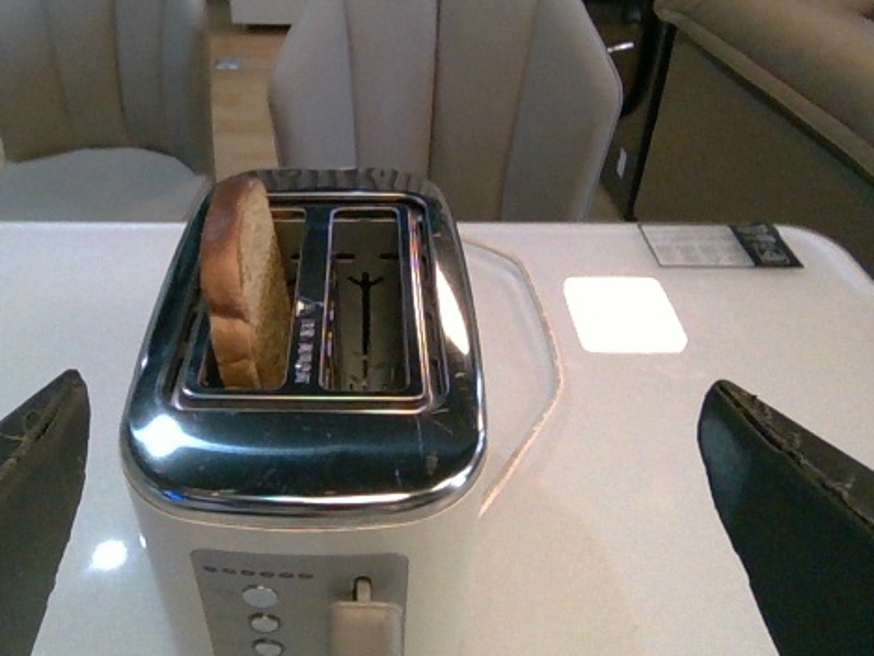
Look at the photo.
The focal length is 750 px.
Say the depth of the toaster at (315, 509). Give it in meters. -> I'd estimate 0.266 m.
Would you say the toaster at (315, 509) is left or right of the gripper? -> Easy: left.
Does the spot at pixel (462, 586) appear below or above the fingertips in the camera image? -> The spot at pixel (462, 586) appears below the fingertips in the camera image.
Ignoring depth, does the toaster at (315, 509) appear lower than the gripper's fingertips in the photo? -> Yes.
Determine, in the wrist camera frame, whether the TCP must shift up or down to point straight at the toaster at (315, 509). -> That's a move down.
